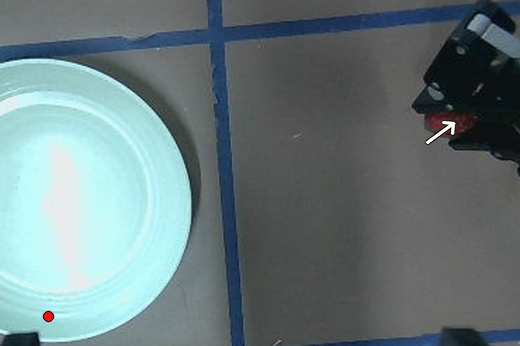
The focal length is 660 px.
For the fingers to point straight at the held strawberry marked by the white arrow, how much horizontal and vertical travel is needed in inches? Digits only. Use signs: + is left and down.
[-5.0, -1.2]

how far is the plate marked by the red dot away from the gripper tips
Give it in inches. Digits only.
13.4

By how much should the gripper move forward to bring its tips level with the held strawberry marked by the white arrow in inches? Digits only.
8.5

